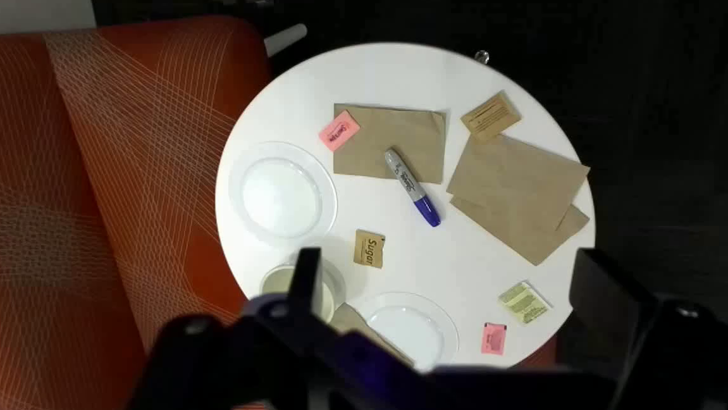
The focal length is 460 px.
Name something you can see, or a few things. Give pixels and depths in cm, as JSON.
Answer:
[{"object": "green packet", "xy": [525, 302], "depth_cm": 74.2}, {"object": "sugar packet", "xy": [368, 248], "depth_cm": 75.6}, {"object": "bowl", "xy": [274, 279], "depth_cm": 79.0}]

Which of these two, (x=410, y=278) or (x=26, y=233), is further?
(x=26, y=233)

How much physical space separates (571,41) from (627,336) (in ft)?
4.412

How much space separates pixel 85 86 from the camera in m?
1.039

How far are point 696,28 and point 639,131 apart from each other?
281 millimetres

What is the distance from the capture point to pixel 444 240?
723mm

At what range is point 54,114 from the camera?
1071 millimetres

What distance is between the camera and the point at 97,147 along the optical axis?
1.088 m

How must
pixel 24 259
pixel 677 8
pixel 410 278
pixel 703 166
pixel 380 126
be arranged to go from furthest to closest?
1. pixel 703 166
2. pixel 677 8
3. pixel 24 259
4. pixel 410 278
5. pixel 380 126

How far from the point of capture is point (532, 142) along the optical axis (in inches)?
25.21

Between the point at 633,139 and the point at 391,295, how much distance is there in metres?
0.968

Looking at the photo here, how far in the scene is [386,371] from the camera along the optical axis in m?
0.087

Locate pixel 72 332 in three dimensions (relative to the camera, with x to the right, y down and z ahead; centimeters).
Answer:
(-70.0, 30.7, 110.4)

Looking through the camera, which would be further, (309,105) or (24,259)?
(24,259)

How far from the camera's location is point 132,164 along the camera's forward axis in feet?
3.561

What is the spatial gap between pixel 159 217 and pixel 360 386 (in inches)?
45.46

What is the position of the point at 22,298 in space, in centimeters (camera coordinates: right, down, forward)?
(-74.5, 20.4, 100.3)

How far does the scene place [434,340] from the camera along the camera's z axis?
80.6cm
